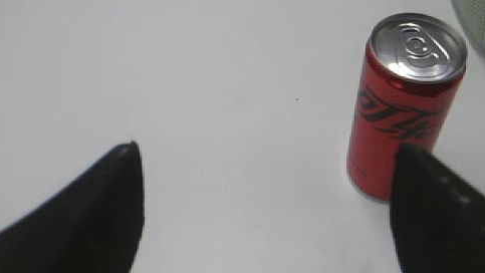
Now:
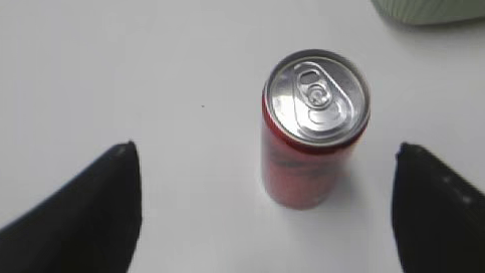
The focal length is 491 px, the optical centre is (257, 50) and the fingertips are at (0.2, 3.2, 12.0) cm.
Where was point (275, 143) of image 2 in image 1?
[375, 85]
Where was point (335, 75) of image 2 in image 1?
[433, 34]
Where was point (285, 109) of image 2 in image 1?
[388, 55]
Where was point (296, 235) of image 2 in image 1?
[377, 222]
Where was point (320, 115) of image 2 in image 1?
[420, 61]
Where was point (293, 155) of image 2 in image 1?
[392, 97]
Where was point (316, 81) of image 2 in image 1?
[417, 36]
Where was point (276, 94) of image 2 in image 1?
[380, 43]
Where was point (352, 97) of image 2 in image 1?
[448, 51]
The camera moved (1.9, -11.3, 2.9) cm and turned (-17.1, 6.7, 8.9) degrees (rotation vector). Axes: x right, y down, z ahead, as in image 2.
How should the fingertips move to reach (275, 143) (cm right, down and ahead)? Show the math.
Same point in image 1: (375, 85)
Lens distortion: small
Corrected for the turn = (375, 85) rotated by (17.1, -6.7, -8.9) degrees = (310, -77)
Parallax in y = -77 - 143 = -220 px
Pixels from centre = -77 - 50 = -127 px
Depth = (focal length · move down - pixels from centre · move ahead) / parallax = (491 · (-11.3) - (-127) · 2.9) / (-220) = (-5548.3 - (-368.3)) / (-220) = -5180 / (-220) = 23.5 cm
Right of the camera = (x - centre x) · depth / focal length = (275 - 257) · 23.5 / 491 = 0.9 cm
Down from the camera = (y - centre y) · depth / focal length = (143 - 50) · 23.5 / 491 = 4.5 cm
From the fingertips = (right, down, depth) - fingertips = (0.9, 4.5, 23.5) - (0.2, 3.2, 12.0) = (0.7, 1.3, 11.5) cm
Is that point where the fingertips would close? no
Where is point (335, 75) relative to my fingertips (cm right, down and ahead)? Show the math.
Same point in image 1: (433, 34)
Lens distortion: small
Corrected for the turn = (433, 34) rotated by (17.1, -6.7, -8.9) degrees = (363, -139)
Parallax in y = -139 - 75 = -214 px
Pixels from centre = -139 - 50 = -189 px
Depth = (focal length · move down - pixels from centre · move ahead) / parallax = (491 · (-11.3) - (-189) · 2.9) / (-214) = (-5548.3 - (-548.1)) / (-214) = -5000.2 / (-214) = 23.4 cm
Right of the camera = (x - centre x) · depth / focal length = (335 - 257) · 23.4 / 491 = 3.7 cm
Down from the camera = (y - centre y) · depth / focal length = (75 - 50) · 23.4 / 491 = 1.2 cm
From the fingertips = (right, down, depth) - fingertips = (3.7, 1.2, 23.4) - (0.2, 3.2, 12.0) = (3.5, -2.0, 11.4) cm
Is that point where the fingertips would close? no
